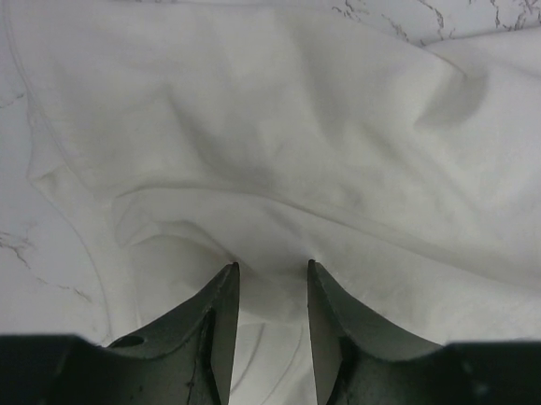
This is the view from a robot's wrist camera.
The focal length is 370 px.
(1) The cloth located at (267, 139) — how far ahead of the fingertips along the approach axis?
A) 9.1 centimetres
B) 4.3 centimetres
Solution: B
